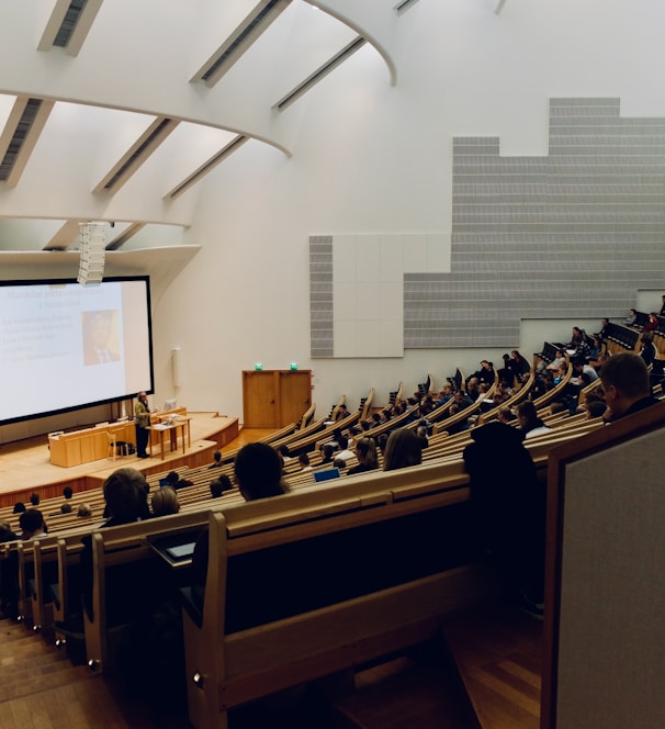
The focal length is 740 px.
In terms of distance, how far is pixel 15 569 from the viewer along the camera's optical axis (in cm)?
511

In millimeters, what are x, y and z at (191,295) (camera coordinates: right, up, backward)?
(-2770, 1347, -14539)

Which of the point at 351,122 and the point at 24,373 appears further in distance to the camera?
the point at 351,122

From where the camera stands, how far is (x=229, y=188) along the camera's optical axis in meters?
14.2

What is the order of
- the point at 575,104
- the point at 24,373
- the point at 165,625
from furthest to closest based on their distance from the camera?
the point at 575,104 → the point at 24,373 → the point at 165,625

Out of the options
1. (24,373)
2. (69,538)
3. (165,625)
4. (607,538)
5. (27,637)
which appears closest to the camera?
(607,538)

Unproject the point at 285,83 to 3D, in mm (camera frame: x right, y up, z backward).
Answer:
(-727, 4368, -11531)

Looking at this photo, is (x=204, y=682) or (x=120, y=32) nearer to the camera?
(x=204, y=682)

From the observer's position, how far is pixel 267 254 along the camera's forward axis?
1433 cm

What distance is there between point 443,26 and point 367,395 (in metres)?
7.00

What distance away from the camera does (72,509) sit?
7453mm

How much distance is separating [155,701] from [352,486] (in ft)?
3.75

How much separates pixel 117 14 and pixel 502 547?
25.0 ft

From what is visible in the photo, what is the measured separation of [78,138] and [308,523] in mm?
9872

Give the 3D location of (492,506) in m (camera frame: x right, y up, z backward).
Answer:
(0.57, -0.50, -2.62)

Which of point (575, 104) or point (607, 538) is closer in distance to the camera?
point (607, 538)

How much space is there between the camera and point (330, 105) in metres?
13.8

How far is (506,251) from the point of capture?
1430cm

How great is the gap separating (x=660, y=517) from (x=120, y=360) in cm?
1288

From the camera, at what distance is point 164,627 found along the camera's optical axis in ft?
8.88

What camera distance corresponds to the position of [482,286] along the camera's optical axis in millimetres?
14414

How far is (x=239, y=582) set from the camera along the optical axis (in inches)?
90.3

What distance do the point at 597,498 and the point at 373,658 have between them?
1.40 meters
